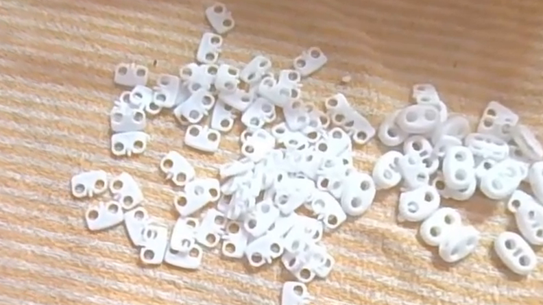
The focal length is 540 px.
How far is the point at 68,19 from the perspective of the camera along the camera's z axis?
306mm

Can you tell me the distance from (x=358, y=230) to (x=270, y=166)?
57 mm

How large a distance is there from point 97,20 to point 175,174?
10.3 cm

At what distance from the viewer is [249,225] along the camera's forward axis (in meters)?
0.276

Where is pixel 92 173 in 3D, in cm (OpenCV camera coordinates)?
(-9.4, 1.1, 28.2)

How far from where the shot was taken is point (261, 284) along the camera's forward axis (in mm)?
273

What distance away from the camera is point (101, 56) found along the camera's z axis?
30.1 centimetres

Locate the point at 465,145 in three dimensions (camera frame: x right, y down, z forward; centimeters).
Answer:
(10.3, -0.4, 28.8)

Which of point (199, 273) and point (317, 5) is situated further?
point (317, 5)

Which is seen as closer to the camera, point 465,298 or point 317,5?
point 465,298

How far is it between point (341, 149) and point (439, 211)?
6.0 cm

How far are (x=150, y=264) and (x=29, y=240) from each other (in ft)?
0.206

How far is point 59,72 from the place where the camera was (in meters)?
0.297

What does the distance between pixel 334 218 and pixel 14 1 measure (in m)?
0.219

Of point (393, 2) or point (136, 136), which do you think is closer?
point (136, 136)

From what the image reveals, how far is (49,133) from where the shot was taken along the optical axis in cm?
28.8

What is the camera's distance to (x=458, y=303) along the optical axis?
27.6cm

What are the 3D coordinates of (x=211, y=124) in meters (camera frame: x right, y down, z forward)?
(-0.032, -0.015, 0.290)

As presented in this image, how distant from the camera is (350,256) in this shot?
0.281m

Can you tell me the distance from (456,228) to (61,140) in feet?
0.694

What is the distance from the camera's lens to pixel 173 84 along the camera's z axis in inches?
11.49
